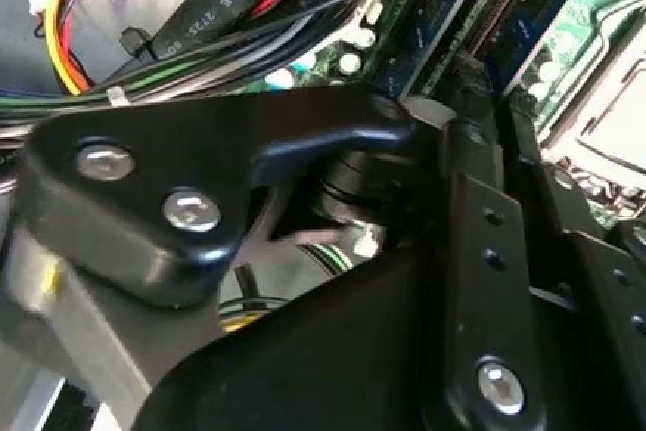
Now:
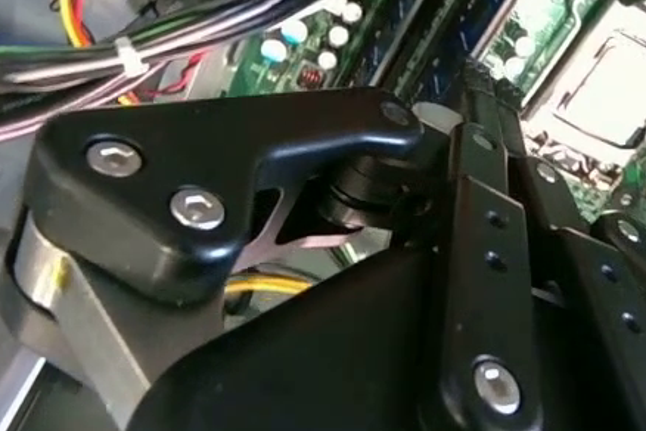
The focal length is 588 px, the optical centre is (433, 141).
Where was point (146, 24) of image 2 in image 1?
[141, 68]
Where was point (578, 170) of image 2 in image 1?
[601, 196]
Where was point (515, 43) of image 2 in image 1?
[539, 68]
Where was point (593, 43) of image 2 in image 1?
[621, 66]
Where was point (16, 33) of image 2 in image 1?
[0, 57]
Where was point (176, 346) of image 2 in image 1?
on the gripper
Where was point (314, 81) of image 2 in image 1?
hidden
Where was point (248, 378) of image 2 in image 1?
on the gripper
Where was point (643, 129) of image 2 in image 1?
out of view
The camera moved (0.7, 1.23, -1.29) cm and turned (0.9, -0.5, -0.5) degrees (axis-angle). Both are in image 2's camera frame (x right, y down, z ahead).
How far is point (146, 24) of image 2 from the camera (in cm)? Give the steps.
Match in image 1: (141, 68)
Lens distortion: small
With the camera's turn undone = (141, 68) rotated by (-0.9, 0.5, 0.5) degrees = (149, 75)
Parallax in y = 75 - 24 = 51 px
Pixels from centre = 75 - 141 = -66 px
Depth = (focal length * move down - pixels from centre * move ahead) / parallax = (588 * 1.23 - (-66) * (-1.29)) / 51 = (723.24 - 85.14) / 51 = 638.1 / 51 = 12.5 cm
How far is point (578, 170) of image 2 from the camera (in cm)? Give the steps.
Match in image 1: (601, 196)
Lens distortion: small
With the camera's turn undone = (601, 196) rotated by (-0.9, 0.5, 0.5) degrees = (606, 207)
Parallax in y = 207 - 170 = 37 px
Pixels from centre = 207 - 141 = 66 px
Depth = (focal length * move down - pixels from centre * move ahead) / parallax = (588 * 1.23 - 66 * (-1.29)) / 37 = (723.24 - (-85.14)) / 37 = 808.38 / 37 = 21.8 cm
